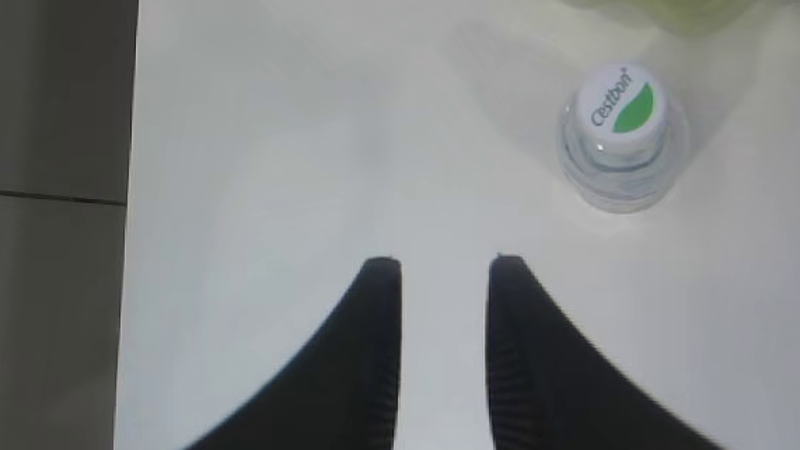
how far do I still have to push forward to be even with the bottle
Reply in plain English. The approach-axis offset between the TCP and the bottle is 13.4 cm.
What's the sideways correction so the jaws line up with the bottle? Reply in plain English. Lining my fingers up with the bottle takes a sideways move of 6.7 cm to the right.
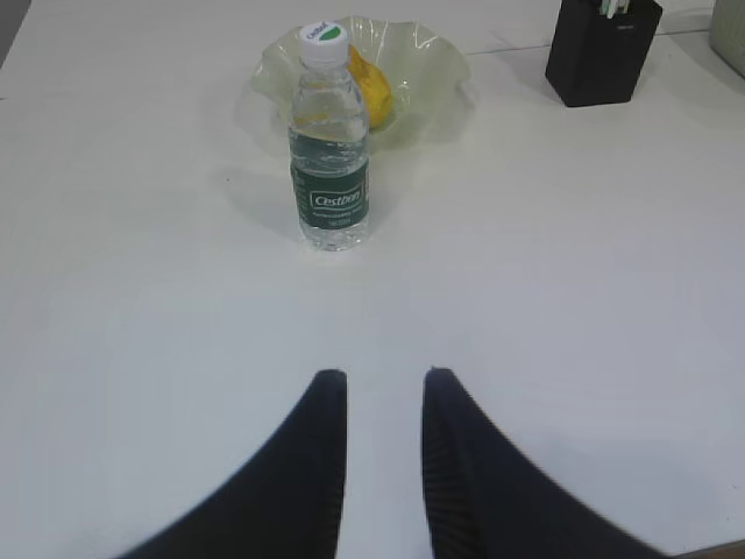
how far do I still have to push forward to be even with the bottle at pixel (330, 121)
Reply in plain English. The approach-axis offset between the TCP and the bottle at pixel (330, 121) is 29.9 cm.
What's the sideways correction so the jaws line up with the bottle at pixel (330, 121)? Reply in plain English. Lining my fingers up with the bottle at pixel (330, 121) takes a sideways move of 3.4 cm to the left.
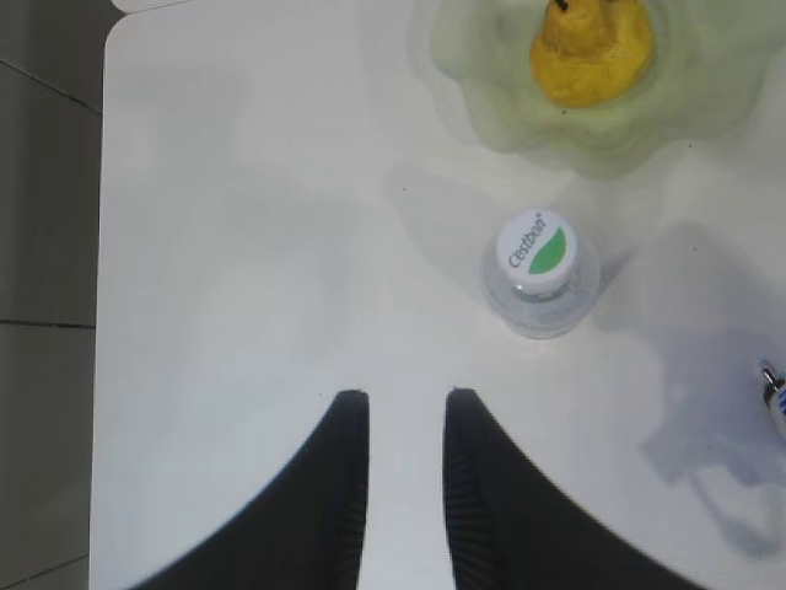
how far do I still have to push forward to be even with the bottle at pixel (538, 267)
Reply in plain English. The approach-axis offset between the TCP and the bottle at pixel (538, 267) is 12.4 cm.
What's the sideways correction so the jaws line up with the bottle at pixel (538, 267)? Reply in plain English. Lining my fingers up with the bottle at pixel (538, 267) takes a sideways move of 5.4 cm to the right.
